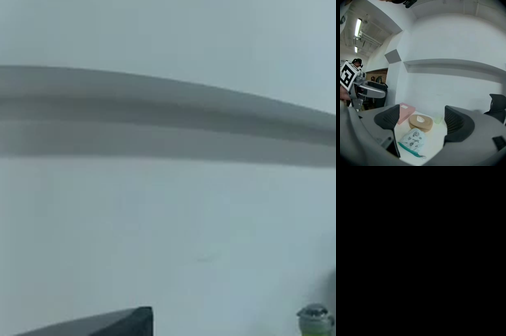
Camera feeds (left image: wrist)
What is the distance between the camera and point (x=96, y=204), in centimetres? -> 62.5 cm
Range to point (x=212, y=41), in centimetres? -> 61.0 cm
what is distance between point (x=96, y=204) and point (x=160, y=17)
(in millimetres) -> 484 mm
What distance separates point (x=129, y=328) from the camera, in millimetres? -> 71 mm
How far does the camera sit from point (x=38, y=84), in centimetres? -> 56.7 cm
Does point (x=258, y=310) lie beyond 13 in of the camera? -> Yes
